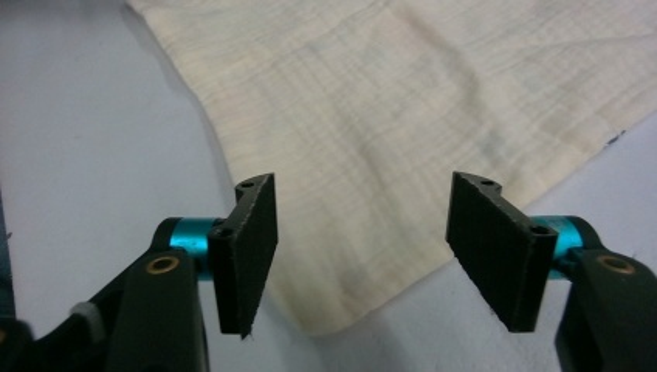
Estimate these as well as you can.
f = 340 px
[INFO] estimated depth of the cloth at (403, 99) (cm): 17.5
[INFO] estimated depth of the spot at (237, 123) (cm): 18.1
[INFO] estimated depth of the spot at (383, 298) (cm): 12.9
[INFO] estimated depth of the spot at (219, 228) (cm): 7.2
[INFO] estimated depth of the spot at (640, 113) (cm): 15.6
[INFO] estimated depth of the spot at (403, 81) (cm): 18.1
